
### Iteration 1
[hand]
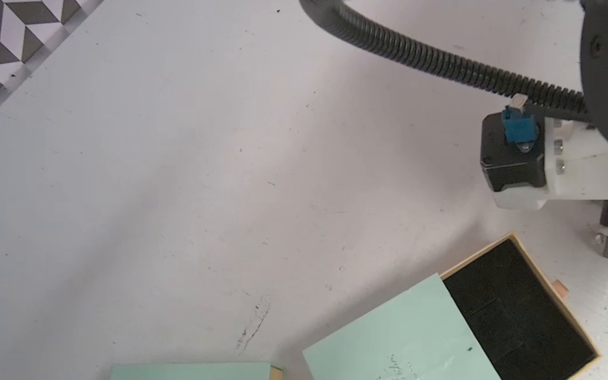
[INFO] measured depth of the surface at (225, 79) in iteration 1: 14.4 inches
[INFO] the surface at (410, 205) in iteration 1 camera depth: 11.2 inches

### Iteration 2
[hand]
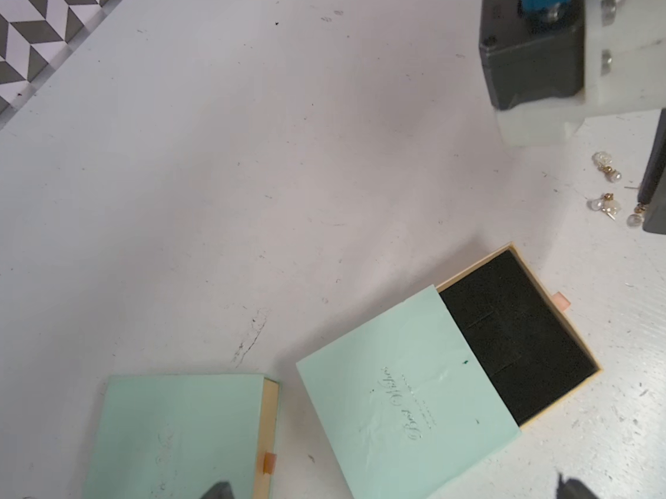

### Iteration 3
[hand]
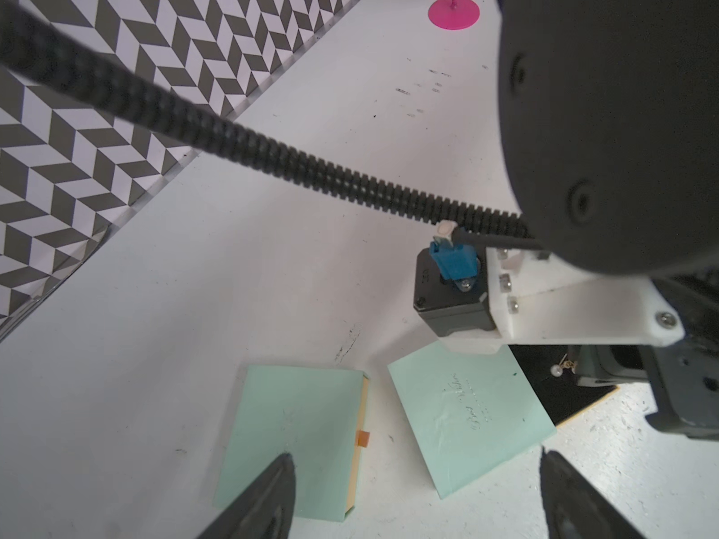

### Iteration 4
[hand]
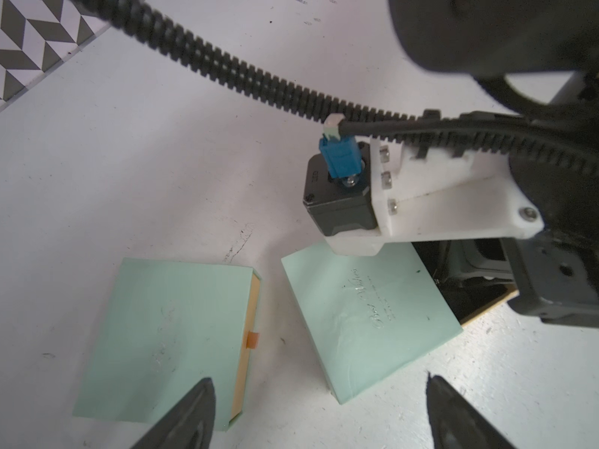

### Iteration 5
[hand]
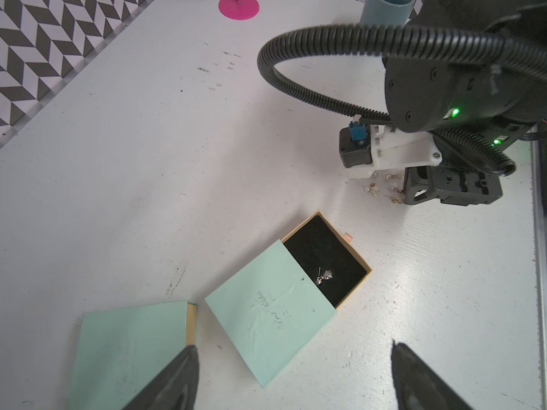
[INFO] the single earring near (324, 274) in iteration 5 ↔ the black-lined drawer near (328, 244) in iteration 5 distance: 1.2 inches
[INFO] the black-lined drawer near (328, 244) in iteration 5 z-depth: 10.1 inches
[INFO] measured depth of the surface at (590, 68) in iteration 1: 4.5 inches
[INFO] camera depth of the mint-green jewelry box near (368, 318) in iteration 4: 6.3 inches
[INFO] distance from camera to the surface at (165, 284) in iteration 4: 6.4 inches
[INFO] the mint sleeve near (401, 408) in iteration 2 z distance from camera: 8.2 inches
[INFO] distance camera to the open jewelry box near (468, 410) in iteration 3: 8.0 inches
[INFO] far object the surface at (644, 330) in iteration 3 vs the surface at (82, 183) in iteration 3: the surface at (82, 183) in iteration 3
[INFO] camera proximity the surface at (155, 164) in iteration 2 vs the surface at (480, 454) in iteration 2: the surface at (480, 454) in iteration 2
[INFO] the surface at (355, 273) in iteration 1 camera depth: 10.6 inches
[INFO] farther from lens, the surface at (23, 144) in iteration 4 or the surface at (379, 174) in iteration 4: the surface at (23, 144) in iteration 4
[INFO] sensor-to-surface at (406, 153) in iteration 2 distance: 11.9 inches
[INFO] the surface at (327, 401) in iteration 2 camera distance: 8.4 inches
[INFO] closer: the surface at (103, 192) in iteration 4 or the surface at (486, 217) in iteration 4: the surface at (486, 217) in iteration 4
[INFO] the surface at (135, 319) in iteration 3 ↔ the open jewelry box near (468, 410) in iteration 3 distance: 12.5 inches
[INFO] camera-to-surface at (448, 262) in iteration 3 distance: 4.2 inches
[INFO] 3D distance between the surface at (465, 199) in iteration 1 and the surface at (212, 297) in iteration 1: 7.6 inches
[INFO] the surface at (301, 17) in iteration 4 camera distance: 12.6 inches
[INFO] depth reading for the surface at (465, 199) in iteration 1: 10.9 inches
